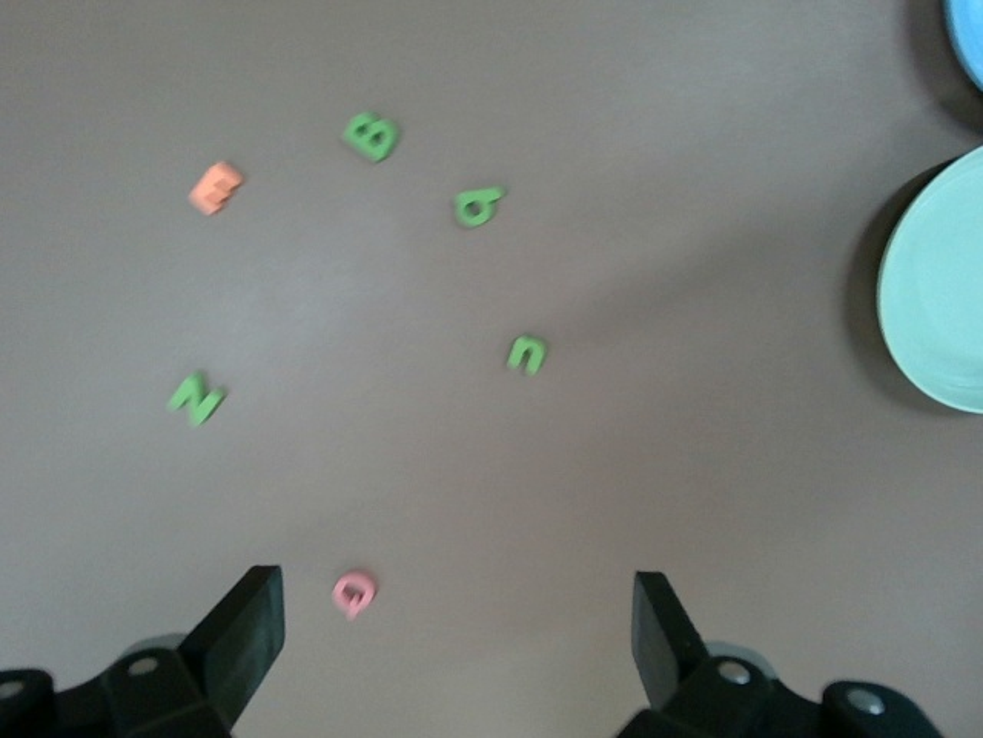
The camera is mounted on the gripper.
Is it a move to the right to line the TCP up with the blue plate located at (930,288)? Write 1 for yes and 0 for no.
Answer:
1
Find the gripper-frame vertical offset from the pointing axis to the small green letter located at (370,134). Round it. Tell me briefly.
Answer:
Go 21 centimetres up.
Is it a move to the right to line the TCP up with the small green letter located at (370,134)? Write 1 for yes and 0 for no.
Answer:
0
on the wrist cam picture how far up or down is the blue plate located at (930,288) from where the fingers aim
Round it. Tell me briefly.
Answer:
You need 10 centimetres up.
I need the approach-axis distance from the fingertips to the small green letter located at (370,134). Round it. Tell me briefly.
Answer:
27 centimetres.
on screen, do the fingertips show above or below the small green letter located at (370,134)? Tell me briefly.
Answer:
The fingertips appear below the small green letter located at (370,134) in the shot.
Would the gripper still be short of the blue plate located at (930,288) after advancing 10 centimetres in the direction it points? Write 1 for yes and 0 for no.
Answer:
1
